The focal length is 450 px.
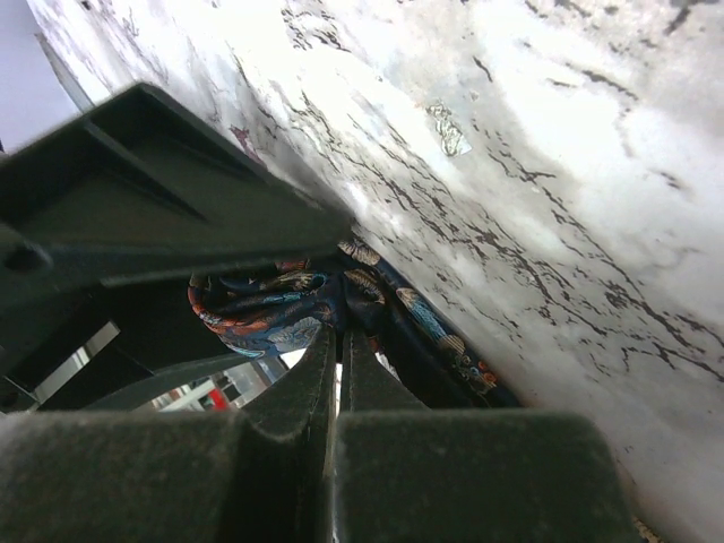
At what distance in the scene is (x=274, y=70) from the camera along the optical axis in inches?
5.05

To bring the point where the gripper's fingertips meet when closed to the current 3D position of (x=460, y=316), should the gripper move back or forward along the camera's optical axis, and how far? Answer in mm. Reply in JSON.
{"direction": "back", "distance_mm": 34}

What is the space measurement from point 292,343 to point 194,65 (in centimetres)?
12.0

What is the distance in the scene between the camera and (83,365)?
16.7cm

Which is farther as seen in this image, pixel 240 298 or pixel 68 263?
pixel 240 298

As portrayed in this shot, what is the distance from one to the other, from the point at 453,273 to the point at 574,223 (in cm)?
3.8

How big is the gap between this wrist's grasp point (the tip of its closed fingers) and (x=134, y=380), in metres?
0.078

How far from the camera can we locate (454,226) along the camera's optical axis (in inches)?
3.90

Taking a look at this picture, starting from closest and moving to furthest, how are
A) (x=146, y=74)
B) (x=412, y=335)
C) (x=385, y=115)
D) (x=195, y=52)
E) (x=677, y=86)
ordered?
(x=677, y=86)
(x=385, y=115)
(x=412, y=335)
(x=195, y=52)
(x=146, y=74)

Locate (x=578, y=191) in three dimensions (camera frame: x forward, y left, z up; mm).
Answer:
(70, -34, 13)

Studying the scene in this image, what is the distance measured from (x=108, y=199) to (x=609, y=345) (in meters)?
0.131

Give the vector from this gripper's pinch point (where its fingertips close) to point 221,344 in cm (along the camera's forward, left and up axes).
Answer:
(1.6, 4.7, -0.7)

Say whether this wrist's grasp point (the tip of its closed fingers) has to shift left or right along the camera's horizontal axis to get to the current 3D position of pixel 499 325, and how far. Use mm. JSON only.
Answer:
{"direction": "right", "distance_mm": 37}

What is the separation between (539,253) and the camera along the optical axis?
0.083m

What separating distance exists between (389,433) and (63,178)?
132 mm

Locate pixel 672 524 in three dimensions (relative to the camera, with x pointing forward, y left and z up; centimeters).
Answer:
(9.1, -6.4, -5.2)

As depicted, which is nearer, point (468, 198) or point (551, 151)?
point (551, 151)

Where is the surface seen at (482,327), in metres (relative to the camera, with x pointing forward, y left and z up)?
(0.110, -0.029, -0.013)

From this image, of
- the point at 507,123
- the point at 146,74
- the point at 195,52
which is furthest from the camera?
the point at 146,74

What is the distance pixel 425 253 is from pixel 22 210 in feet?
0.354

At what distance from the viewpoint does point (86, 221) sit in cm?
12.0

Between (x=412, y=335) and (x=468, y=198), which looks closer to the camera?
(x=468, y=198)

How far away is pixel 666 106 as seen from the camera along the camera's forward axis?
5.4 cm

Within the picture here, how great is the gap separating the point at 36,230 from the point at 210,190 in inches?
1.81

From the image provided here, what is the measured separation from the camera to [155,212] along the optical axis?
0.408 feet

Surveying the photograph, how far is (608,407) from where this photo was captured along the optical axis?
89mm

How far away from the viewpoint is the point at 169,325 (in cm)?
16.9
